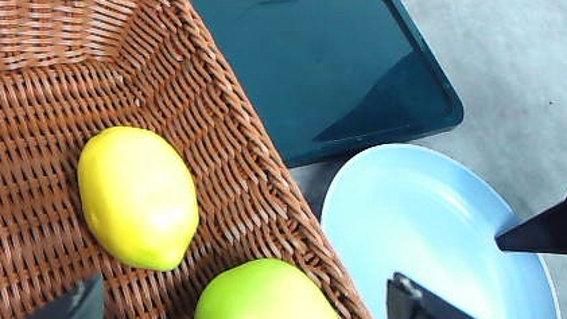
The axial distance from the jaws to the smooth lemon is fifteen centimetres.
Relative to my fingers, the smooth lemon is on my left.
